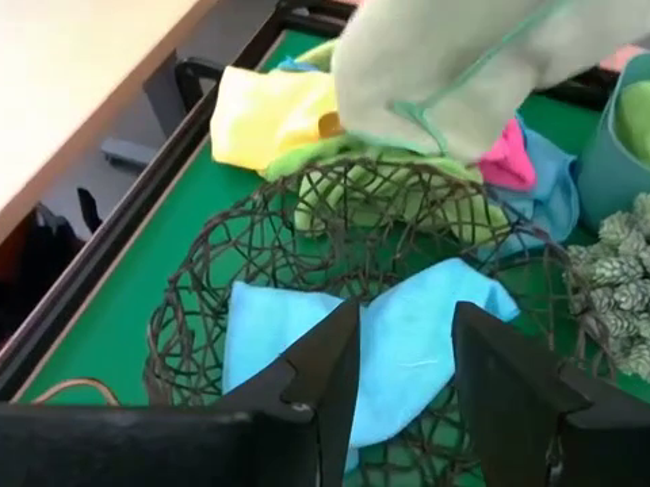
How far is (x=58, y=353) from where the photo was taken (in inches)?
15.65

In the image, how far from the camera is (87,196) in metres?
1.165

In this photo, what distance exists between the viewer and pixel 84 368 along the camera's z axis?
390 mm

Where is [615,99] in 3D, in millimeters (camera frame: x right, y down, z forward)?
(274, -136, 394)

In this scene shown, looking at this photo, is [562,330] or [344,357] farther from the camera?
[562,330]

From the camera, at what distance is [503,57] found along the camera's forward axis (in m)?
0.299

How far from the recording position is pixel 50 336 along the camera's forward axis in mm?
400

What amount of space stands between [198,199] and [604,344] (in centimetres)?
39.8

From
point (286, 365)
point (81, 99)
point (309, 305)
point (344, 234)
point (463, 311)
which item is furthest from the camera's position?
point (81, 99)

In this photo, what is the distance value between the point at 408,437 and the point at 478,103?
274mm

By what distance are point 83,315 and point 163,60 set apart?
371 millimetres

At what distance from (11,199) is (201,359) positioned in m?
0.282

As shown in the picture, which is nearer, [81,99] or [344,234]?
[344,234]

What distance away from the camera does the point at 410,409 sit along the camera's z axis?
0.318 metres

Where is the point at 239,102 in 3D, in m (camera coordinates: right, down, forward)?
(-0.088, -0.146, 0.461)

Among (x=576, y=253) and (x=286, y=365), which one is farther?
(x=576, y=253)

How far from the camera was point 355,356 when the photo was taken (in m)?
0.091

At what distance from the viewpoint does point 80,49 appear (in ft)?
1.930

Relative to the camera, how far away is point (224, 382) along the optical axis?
33.1cm

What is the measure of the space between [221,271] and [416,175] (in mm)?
205

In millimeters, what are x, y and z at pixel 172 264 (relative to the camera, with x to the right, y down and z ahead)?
(-149, 21, 442)

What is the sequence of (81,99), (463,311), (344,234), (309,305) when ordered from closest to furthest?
(463,311), (309,305), (344,234), (81,99)

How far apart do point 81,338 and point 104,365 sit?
3.6cm
